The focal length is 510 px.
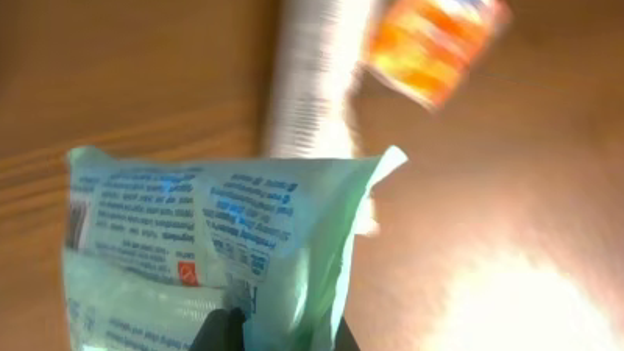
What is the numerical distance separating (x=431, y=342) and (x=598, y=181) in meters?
0.156

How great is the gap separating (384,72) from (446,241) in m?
0.120

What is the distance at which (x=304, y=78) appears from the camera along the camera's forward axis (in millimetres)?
305

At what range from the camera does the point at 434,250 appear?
1.135 ft

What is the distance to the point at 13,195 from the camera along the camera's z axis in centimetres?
30.1

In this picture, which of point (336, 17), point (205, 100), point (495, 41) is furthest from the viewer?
point (495, 41)

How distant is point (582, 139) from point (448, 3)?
0.445 ft

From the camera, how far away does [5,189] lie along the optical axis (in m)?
0.300

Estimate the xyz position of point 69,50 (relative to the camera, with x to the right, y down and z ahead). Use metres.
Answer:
(-0.151, -0.077, 0.298)

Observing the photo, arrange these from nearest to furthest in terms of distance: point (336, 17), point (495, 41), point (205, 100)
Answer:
point (336, 17), point (205, 100), point (495, 41)

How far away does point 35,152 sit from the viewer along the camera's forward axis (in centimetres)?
30.1

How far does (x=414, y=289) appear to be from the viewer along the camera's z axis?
0.347m

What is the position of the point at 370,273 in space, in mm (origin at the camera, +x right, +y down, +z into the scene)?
(37, 64, 341)

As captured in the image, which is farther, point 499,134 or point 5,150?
point 499,134

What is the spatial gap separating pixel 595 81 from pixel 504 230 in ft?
0.379

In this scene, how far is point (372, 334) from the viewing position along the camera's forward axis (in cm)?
34.5

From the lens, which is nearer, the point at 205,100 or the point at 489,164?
the point at 205,100

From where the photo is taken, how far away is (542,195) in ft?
1.159

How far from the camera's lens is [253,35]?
1.029 feet

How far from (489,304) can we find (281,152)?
176 millimetres

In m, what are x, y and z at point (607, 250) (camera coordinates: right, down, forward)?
(0.200, 0.050, 0.365)

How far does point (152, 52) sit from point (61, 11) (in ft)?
0.199

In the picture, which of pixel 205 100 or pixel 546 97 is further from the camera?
pixel 546 97
